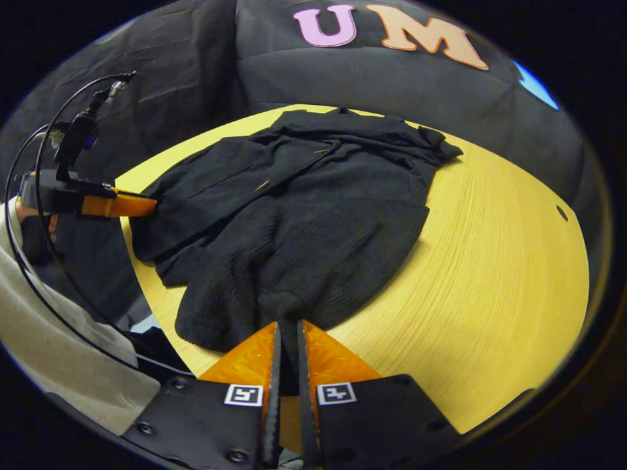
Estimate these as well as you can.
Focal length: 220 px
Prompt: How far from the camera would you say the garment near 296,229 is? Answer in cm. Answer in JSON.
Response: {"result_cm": 19.4}

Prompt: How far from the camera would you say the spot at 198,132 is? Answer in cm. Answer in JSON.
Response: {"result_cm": 78.3}

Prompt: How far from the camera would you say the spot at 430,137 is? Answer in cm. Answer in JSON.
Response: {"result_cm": 30.1}

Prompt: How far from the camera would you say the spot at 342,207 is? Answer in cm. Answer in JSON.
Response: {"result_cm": 21.0}

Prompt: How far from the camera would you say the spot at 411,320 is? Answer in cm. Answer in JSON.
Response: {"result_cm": 15.0}

